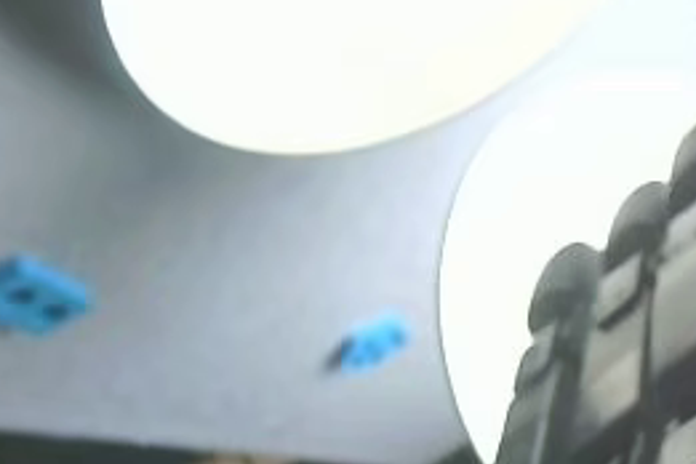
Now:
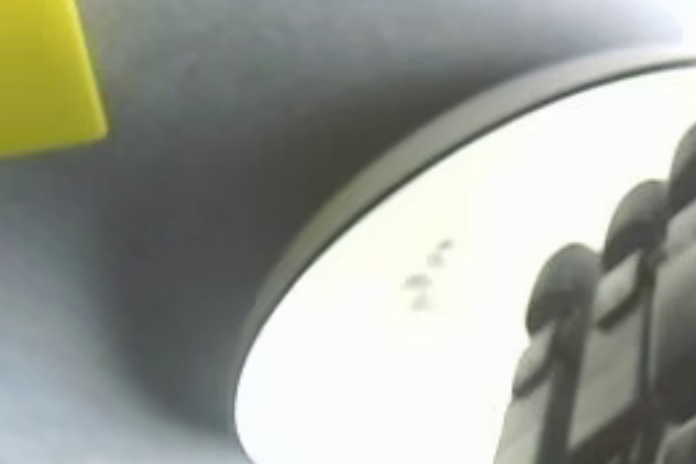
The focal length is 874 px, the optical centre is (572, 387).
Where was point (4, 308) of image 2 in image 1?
out of view
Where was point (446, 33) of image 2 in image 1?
out of view
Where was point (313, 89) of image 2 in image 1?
out of view
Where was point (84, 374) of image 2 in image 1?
out of view
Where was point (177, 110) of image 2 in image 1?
out of view
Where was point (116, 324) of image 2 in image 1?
out of view
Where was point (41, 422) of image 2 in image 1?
out of view
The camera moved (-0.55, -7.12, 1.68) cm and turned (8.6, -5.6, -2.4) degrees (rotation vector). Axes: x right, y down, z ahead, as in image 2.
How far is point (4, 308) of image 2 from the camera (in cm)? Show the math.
Match in image 1: out of view, so can't triangulate
Depth: about 18.7 cm
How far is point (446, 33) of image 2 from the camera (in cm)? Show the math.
Match in image 1: out of view, so can't triangulate
Depth: about 18.3 cm
